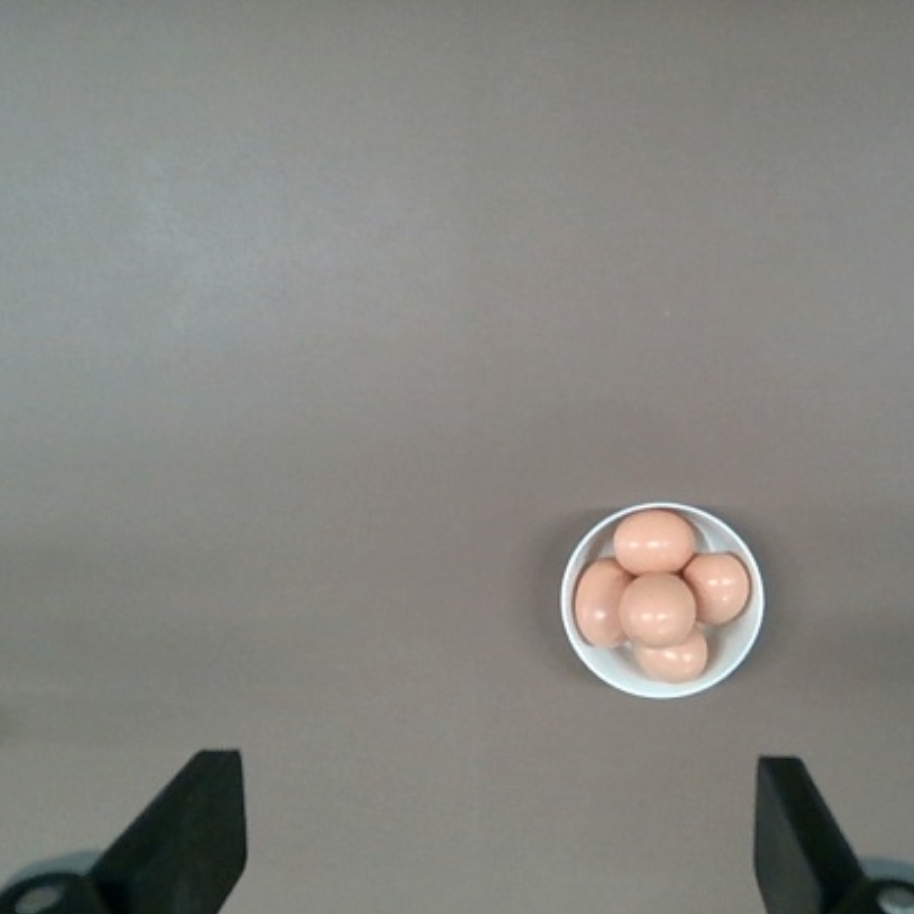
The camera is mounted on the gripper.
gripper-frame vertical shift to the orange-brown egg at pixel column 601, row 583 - Down by 6 cm.
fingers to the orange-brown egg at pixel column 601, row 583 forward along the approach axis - 36 cm.
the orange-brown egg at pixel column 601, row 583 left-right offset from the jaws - Right by 4 cm.
